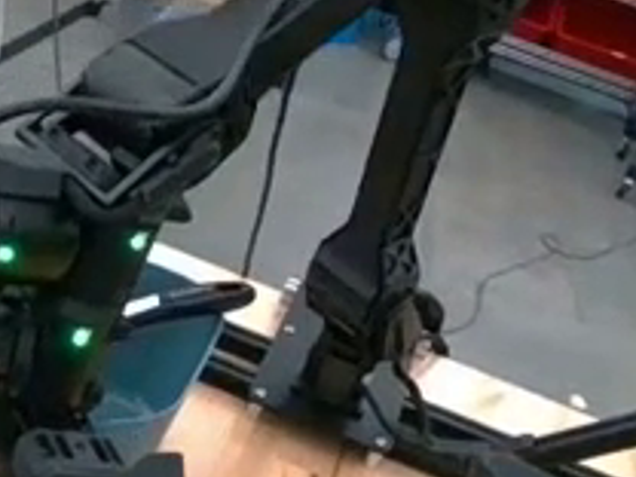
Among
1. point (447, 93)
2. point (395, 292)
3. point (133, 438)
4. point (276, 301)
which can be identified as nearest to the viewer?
point (133, 438)

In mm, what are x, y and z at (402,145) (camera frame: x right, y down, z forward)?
(56, -63, 706)

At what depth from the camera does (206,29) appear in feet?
1.677

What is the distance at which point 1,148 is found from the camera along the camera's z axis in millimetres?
444

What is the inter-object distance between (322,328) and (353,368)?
0.137 feet

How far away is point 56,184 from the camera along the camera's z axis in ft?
1.485

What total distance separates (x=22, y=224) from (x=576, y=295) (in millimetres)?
2979

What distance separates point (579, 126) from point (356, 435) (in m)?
4.104

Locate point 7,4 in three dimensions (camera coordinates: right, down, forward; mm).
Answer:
(-1177, -877, 3741)

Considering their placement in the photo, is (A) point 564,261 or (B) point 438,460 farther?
(A) point 564,261

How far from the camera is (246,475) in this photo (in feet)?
2.469

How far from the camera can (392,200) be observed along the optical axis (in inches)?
28.77

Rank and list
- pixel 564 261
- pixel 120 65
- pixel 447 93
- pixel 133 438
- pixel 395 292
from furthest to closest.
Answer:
pixel 564 261
pixel 395 292
pixel 447 93
pixel 133 438
pixel 120 65

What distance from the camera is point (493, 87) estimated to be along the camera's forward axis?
485.9cm

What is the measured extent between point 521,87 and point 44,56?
2.415 meters

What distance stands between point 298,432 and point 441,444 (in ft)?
0.398

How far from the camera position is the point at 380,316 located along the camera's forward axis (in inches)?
31.21

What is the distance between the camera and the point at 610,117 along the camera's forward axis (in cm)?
491.0

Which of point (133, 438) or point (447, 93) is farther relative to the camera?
point (447, 93)

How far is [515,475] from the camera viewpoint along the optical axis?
0.313 ft

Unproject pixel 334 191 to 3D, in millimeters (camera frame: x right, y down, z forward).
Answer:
(47, -150, 3331)

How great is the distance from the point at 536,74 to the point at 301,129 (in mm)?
1617
